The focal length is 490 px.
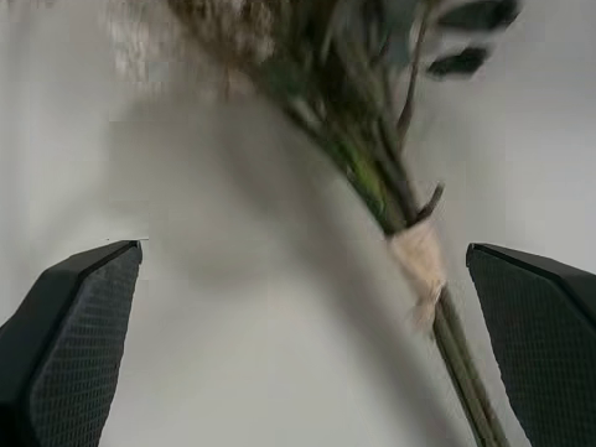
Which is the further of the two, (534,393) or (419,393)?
(419,393)

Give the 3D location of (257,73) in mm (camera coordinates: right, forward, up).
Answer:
(-12, 147, 45)

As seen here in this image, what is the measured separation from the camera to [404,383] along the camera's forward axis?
172mm

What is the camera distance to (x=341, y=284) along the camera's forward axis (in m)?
0.172

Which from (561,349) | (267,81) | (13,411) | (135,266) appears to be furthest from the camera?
(267,81)

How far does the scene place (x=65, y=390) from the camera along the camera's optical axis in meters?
0.064

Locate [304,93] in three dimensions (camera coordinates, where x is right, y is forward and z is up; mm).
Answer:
(2, 146, 39)

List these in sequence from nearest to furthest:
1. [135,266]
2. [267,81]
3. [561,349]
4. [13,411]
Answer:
1. [13,411]
2. [561,349]
3. [135,266]
4. [267,81]

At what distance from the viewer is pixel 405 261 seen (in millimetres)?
148

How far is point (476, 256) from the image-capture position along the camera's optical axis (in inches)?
4.21

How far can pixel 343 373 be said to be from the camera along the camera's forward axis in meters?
0.173

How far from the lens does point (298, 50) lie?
14.2 centimetres

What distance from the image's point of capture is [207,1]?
139mm

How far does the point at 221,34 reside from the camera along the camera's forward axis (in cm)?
14.3

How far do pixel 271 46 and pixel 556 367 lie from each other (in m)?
0.110

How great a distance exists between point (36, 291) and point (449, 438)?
0.487 ft

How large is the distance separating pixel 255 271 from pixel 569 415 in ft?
0.372

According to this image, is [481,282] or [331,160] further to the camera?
[331,160]

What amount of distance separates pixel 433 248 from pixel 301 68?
6.6 centimetres

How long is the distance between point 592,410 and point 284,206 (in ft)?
0.385

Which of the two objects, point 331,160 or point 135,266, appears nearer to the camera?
point 135,266

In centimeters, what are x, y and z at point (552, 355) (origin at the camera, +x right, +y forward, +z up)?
(3.9, 7.7, -2.0)
